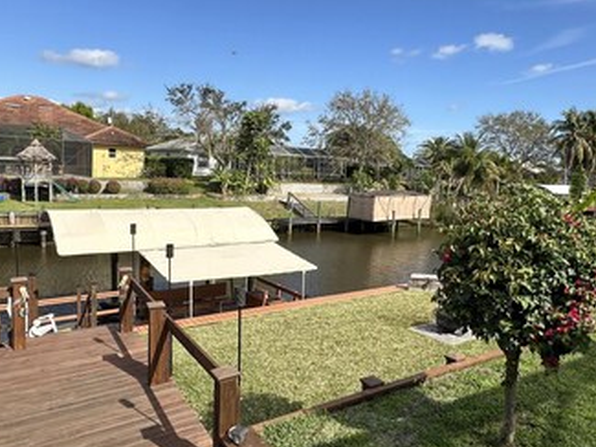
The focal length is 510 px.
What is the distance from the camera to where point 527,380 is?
6.75 meters

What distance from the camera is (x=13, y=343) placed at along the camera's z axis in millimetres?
6214

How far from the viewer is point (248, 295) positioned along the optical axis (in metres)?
12.4

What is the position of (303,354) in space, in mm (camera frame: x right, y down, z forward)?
(117, 2101, 8333)

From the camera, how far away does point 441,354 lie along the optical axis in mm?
8492

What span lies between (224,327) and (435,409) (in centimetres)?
468

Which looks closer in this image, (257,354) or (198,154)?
(257,354)

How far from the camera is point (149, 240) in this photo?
36.4ft

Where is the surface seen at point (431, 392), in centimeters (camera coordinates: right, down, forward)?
(170, 212, 641)

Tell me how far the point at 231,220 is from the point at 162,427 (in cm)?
810

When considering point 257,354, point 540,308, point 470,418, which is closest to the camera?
point 540,308

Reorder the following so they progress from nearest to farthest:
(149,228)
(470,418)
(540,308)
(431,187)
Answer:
(540,308) < (470,418) < (149,228) < (431,187)

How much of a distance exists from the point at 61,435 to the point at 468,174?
34.8 m

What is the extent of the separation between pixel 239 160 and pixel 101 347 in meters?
32.8

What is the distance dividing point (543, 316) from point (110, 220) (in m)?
9.55

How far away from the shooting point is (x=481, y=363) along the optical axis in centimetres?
738

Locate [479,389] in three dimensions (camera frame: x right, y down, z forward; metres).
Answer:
(2.35, 2.12, 6.52)

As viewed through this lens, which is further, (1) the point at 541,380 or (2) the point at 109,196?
(2) the point at 109,196

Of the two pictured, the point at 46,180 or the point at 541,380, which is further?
the point at 46,180

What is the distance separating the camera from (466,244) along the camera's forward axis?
4656 mm

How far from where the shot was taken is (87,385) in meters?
5.37

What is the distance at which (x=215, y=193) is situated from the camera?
3483 cm

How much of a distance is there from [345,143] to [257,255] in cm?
3699
